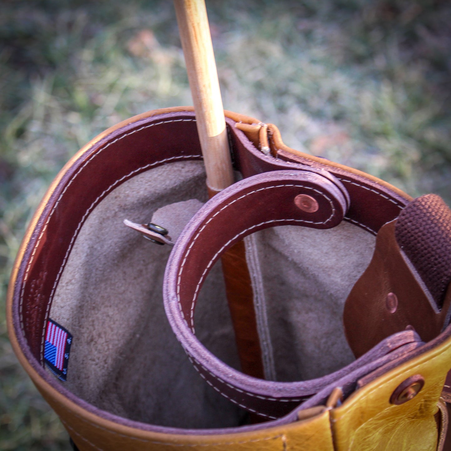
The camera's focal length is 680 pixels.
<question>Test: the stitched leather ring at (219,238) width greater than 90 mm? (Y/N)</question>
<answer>Y</answer>
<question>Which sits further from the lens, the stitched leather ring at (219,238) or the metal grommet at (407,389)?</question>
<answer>the stitched leather ring</answer>
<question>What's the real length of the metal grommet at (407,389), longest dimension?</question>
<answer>21 mm</answer>
